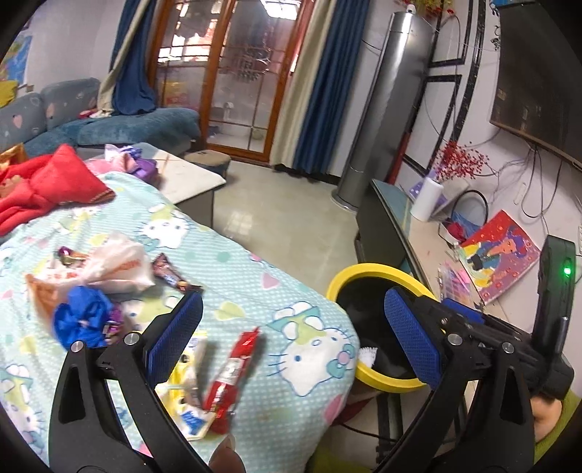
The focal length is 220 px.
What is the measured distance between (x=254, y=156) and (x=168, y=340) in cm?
231.8

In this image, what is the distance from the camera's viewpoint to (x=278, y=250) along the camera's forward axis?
1.216 metres

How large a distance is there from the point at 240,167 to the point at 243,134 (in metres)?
0.461

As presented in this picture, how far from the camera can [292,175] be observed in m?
2.123

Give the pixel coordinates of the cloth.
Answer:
(254, 277)

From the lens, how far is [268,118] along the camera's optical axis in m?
2.064

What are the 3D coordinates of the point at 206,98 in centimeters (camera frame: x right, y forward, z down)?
(-87.2, 190.5, -138.8)

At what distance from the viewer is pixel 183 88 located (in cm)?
188.4

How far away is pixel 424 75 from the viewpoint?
1.228 metres

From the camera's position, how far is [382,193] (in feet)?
3.503

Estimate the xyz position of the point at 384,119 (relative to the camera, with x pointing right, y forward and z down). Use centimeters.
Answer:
(69.5, 140.2, -83.1)

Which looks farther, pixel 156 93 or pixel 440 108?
pixel 156 93

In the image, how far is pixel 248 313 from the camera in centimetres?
23.6

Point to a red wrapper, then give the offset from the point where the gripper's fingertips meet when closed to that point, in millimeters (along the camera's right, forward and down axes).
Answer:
(232, 368), offset (-49, 32, 82)

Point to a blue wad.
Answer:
(82, 320)

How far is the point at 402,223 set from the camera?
2.743ft

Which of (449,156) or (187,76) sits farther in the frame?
(187,76)

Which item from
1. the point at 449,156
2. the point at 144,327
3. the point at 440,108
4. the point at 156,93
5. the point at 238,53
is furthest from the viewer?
the point at 156,93

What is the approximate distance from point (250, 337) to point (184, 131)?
2078 millimetres

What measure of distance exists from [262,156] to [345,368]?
2236mm
